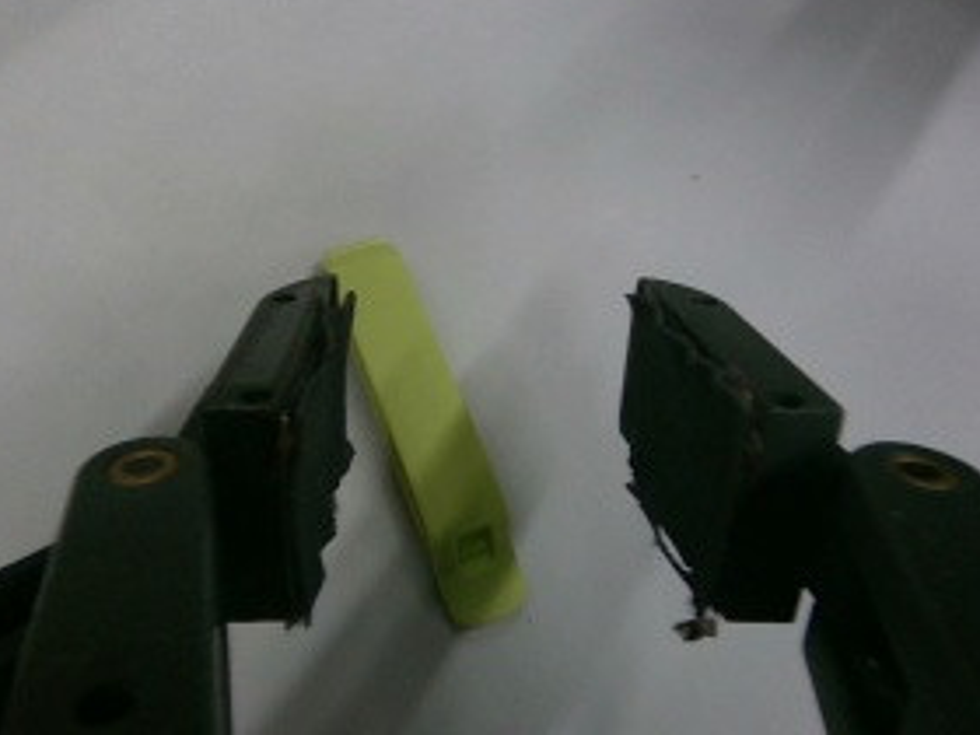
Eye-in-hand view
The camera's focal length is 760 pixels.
[request] What is the maximum extent of the lime-green strip @ 446,470 in centimeters? Answer in a sentence.
[reply] The longest visible dimension of the lime-green strip @ 446,470 is 6.6 centimeters.
[request] To grasp the lime-green strip @ 446,470, what opening width is needed in centimeters? Answer in a sentence.
[reply] Width-wise, the lime-green strip @ 446,470 comes in at 1.2 centimeters.
[request] Estimate depth: the lime-green strip @ 446,470. Answer in centimeters. Answer in a sentence.
[reply] Relative to the camera, the lime-green strip @ 446,470 sits at a depth of 11.9 centimeters.
